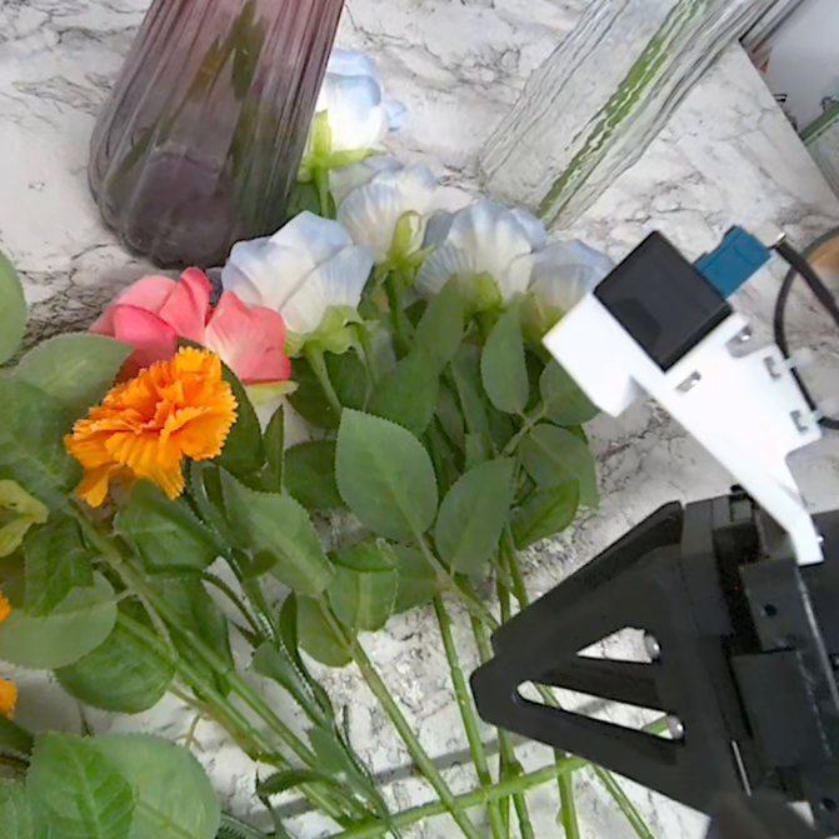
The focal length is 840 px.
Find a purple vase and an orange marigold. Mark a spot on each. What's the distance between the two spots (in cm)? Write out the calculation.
Purple vase: pixel (204, 124), depth ≈ 36.5 cm
Orange marigold: pixel (163, 420), depth ≈ 30.0 cm
Difference across the image ≈ 11.6 cm
Depth difference = 36.5 - 30.0 = 6.5 cm
Distance = √(difference across the image² + depth difference²) = √(11.6² + 6.5²) = 13.3 cm
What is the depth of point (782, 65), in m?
0.85
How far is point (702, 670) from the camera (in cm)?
21.5
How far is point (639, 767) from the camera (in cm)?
23.1
